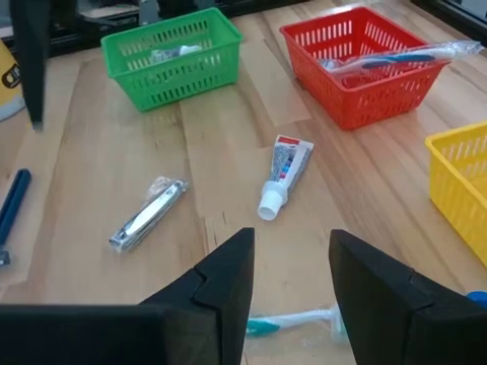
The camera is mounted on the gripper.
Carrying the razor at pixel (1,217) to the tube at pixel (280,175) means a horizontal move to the right in the frame.
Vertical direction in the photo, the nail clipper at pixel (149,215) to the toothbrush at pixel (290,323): down.
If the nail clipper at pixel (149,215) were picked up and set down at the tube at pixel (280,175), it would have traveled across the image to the right.
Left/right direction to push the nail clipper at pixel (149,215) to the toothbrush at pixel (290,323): right.
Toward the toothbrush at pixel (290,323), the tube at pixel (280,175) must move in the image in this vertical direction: down.
